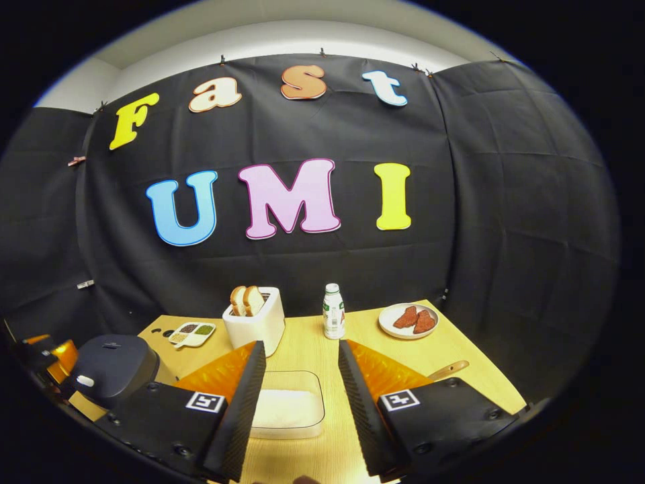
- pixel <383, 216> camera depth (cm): 85
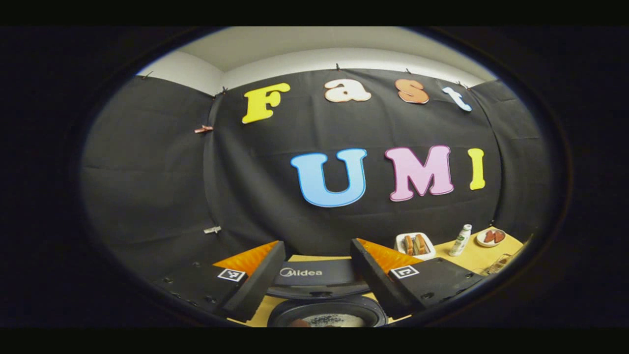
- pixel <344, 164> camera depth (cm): 68
